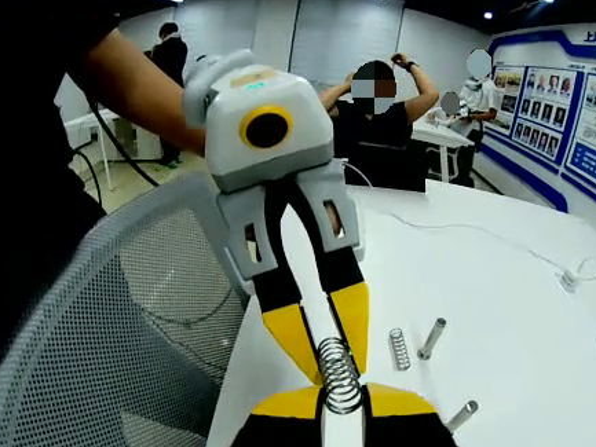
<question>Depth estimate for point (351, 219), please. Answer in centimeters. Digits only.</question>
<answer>16.3</answer>
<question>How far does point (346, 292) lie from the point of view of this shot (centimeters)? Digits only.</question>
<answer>14.7</answer>
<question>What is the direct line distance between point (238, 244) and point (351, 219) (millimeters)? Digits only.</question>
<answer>67</answer>
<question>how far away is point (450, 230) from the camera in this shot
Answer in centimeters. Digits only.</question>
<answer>55.3</answer>
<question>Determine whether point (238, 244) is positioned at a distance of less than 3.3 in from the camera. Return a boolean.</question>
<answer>False</answer>
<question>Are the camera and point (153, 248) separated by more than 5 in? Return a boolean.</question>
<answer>True</answer>
